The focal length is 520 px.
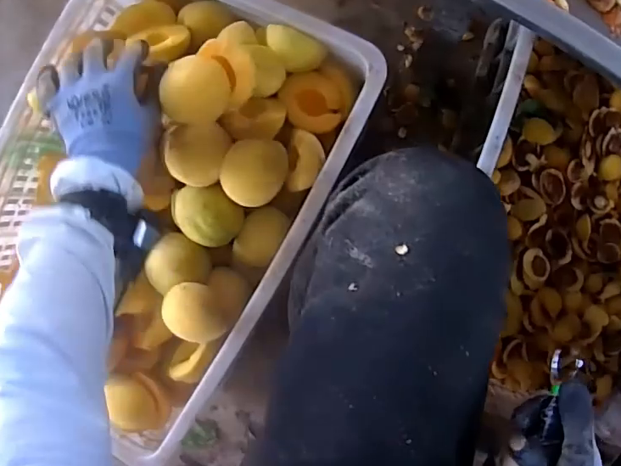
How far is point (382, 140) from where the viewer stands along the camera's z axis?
762 millimetres

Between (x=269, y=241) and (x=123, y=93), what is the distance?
0.696 ft

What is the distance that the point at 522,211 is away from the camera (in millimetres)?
571

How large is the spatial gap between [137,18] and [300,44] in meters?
0.212

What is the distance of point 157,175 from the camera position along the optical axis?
0.536 m

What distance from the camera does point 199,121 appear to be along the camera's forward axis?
1.539ft

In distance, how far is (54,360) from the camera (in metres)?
0.307

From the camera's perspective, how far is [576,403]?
0.338 metres

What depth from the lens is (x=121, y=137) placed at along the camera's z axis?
1.410 feet

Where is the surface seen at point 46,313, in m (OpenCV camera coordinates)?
(-0.180, 0.058, 0.323)

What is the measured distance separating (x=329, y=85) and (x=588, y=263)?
37.5cm

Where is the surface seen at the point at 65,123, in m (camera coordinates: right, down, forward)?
(-0.221, -0.099, 0.427)

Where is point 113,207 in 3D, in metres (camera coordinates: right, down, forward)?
(-0.164, -0.021, 0.414)

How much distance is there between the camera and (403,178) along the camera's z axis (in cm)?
34.9

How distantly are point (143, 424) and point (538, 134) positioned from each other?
0.552 meters

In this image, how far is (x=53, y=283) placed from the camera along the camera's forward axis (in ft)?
1.110

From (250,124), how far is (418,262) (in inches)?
9.90
